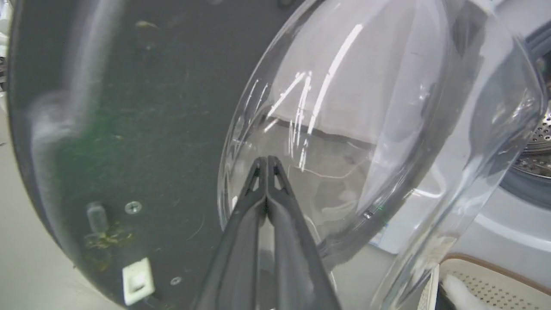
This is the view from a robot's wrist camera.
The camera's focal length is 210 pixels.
Operator: What's the distance to point (372, 296) from the camera position?
Robot: 51.4 cm
Operator: Compare the depth of point (373, 267) and point (495, 272). Which is farther?
Robot: Point (373, 267)
Operator: Between point (495, 272) and point (495, 255), what's the distance?
Robot: 3.8 cm
Operator: What's the camera's distance to point (428, 200)?
Robot: 44.4 cm
